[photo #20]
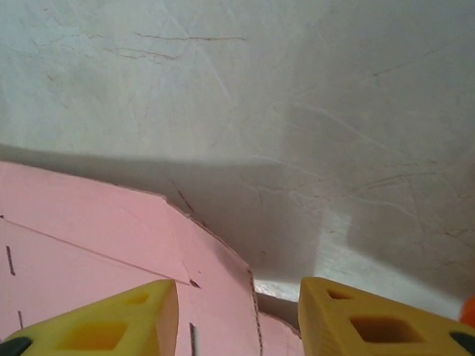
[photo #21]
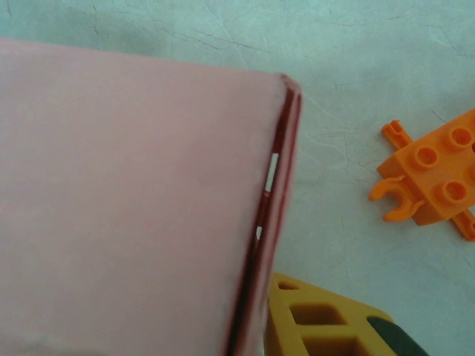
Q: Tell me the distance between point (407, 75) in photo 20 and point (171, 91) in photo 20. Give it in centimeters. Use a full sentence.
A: Point (407, 75) in photo 20 and point (171, 91) in photo 20 are 7.7 centimeters apart.
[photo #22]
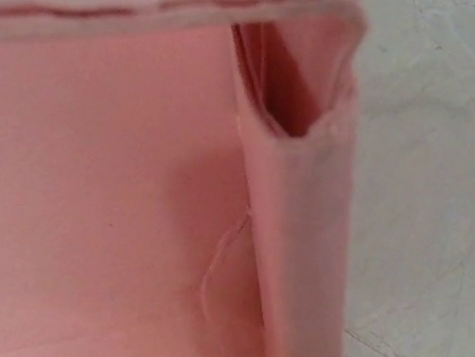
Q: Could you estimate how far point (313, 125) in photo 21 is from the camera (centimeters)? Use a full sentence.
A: Measured from the camera, point (313, 125) in photo 21 is 14.4 centimeters away.
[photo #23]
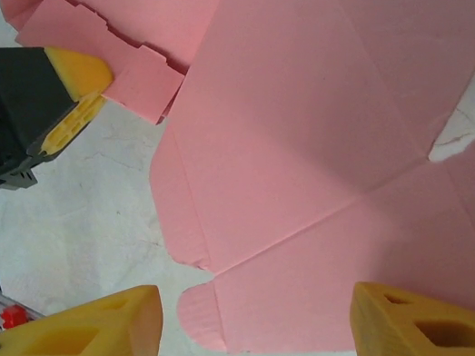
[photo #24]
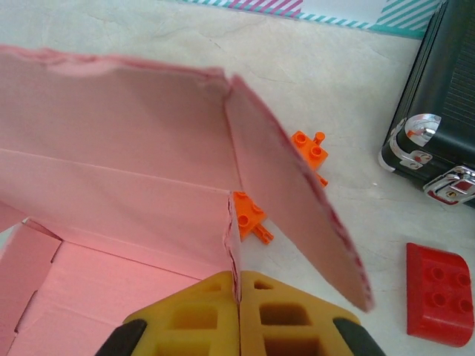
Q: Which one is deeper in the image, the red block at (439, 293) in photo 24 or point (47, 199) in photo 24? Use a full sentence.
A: Of point (47, 199) in photo 24 and the red block at (439, 293) in photo 24, the camera is farther from the red block at (439, 293) in photo 24.
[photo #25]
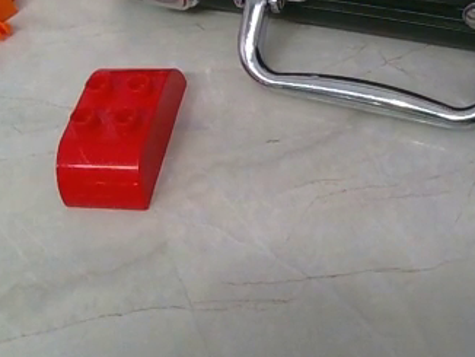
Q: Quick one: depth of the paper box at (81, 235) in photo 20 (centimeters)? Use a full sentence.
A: From the look of it, the paper box at (81, 235) in photo 20 is 17.2 centimeters from the camera.
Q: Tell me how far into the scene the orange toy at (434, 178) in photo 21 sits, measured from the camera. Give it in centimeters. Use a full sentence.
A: The range from the camera to the orange toy at (434, 178) in photo 21 is 11.3 centimeters.
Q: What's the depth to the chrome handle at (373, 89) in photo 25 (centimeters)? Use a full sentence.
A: The camera sees the chrome handle at (373, 89) in photo 25 at a depth of 20.5 centimeters.
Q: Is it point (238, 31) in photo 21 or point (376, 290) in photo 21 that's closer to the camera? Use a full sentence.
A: Checking point (238, 31) in photo 21 against point (376, 290) in photo 21, the one with less depth is point (376, 290) in photo 21.
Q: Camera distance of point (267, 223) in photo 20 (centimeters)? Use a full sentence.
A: The distance between the lens and point (267, 223) in photo 20 is 11.9 centimeters.
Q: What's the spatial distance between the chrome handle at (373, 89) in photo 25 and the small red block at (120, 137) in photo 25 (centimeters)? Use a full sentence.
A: As the crow flies, the chrome handle at (373, 89) in photo 25 to the small red block at (120, 137) in photo 25 is 9.2 centimeters.
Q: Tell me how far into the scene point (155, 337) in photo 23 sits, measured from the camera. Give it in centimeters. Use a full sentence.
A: The z-distance from the camera to point (155, 337) in photo 23 is 9.1 centimeters.
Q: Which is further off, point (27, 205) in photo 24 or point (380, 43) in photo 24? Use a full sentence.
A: Seen from the camera, of point (27, 205) in photo 24 and point (380, 43) in photo 24 the further one is point (380, 43) in photo 24.
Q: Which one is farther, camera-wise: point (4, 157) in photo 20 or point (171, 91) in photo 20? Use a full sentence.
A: Of point (4, 157) in photo 20 and point (171, 91) in photo 20, the more distant from the viewpoint is point (4, 157) in photo 20.
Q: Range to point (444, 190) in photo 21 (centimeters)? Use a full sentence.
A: Along the camera's viewing axis, point (444, 190) in photo 21 is 10.7 centimeters out.
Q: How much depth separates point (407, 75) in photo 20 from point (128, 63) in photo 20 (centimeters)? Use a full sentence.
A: Relative to the camera, point (128, 63) in photo 20 is deeper than point (407, 75) in photo 20 by 4.7 centimeters.
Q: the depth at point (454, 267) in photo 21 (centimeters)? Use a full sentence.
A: The distance between the lens and point (454, 267) in photo 21 is 12.1 centimeters.
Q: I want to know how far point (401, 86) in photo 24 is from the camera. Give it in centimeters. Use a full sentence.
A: The depth of point (401, 86) in photo 24 is 28.4 centimeters.
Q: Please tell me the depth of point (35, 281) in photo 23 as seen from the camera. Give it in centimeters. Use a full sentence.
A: The picture puts point (35, 281) in photo 23 at a depth of 51.2 centimeters.
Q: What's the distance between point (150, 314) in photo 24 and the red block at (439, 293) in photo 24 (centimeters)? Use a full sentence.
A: The vector from point (150, 314) in photo 24 to the red block at (439, 293) in photo 24 has a length of 19.7 centimeters.
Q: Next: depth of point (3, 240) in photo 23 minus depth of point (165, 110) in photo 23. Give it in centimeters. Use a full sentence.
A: The front-to-back separation from point (165, 110) in photo 23 back to point (3, 240) in photo 23 is 31.6 centimeters.
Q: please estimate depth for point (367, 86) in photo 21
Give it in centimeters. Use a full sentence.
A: From the look of it, point (367, 86) in photo 21 is 14.7 centimeters from the camera.
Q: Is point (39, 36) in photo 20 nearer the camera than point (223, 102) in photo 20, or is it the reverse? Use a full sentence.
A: Between point (39, 36) in photo 20 and point (223, 102) in photo 20, the one closer to the camera is point (223, 102) in photo 20.
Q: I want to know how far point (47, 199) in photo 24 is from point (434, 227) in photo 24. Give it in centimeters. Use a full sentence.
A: The actual distance between point (47, 199) in photo 24 and point (434, 227) in photo 24 is close to 26.4 centimeters.
